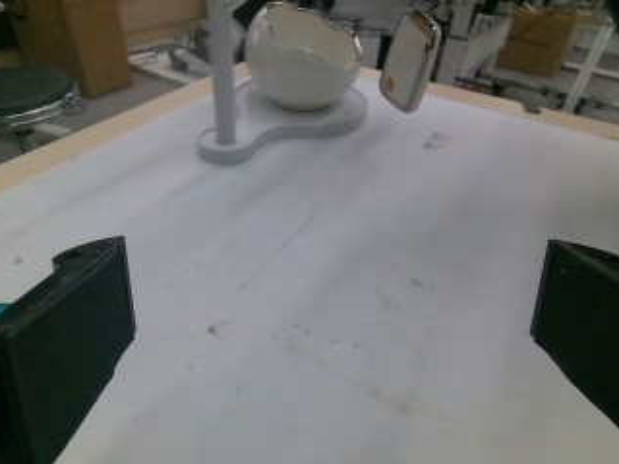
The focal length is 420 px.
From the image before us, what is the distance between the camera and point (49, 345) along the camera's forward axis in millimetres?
58

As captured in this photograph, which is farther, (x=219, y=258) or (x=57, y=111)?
(x=57, y=111)

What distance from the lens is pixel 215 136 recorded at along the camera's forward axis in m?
0.430

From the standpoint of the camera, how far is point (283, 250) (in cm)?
32.0

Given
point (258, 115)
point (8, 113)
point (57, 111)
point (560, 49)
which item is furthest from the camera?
point (560, 49)

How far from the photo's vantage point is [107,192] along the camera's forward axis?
36.0 cm

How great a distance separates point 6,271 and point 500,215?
15.50 inches

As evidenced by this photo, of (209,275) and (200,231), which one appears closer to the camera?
(209,275)

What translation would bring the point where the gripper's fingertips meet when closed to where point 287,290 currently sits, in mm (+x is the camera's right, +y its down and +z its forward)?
(-20, 33, 174)

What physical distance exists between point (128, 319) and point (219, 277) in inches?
8.43

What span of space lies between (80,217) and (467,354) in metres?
0.302

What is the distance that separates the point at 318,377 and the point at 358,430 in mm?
35

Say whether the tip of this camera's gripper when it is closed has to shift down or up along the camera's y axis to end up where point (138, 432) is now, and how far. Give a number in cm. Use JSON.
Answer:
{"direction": "down", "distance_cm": 9.3}

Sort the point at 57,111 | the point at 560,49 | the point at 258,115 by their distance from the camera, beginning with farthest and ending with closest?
the point at 560,49 > the point at 57,111 > the point at 258,115

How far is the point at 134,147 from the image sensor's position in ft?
1.386

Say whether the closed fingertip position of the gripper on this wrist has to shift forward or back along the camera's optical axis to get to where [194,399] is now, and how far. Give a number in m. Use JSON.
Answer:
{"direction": "forward", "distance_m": 0.107}

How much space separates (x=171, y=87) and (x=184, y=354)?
86.83 inches

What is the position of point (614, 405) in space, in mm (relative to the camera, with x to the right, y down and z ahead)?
(51, 29, 72)

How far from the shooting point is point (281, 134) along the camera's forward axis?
0.457 meters

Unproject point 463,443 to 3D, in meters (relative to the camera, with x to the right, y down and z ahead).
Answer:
(0.078, 0.108, 0.217)

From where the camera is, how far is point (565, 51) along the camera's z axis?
258.1 centimetres

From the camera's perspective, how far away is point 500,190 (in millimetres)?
414

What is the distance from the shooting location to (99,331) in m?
0.071

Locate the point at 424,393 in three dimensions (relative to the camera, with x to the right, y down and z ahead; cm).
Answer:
(6.4, 9.0, 23.6)

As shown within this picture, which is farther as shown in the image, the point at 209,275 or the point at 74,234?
the point at 74,234

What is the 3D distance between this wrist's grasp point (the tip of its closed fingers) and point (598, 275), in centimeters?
6.0

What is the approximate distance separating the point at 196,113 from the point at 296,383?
0.372 meters
